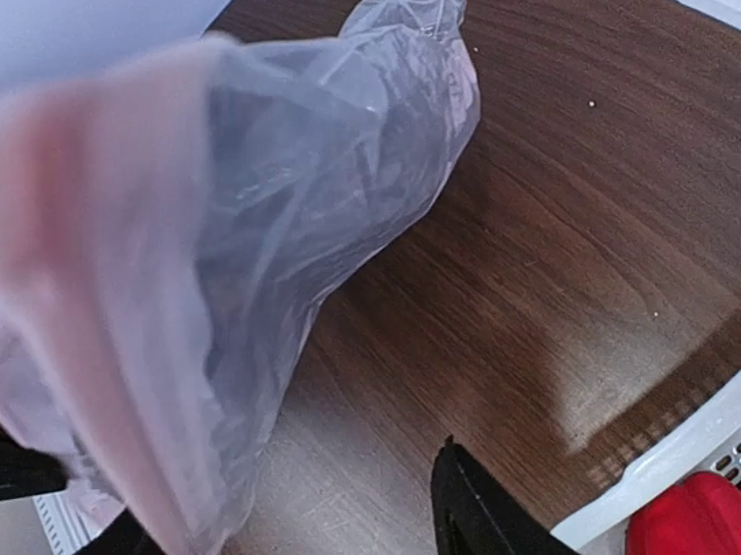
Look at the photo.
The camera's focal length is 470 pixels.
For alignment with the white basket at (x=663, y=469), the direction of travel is right.
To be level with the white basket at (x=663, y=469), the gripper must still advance 11 mm.
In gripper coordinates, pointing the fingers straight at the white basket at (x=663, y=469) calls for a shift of 128 mm right and 43 mm down.
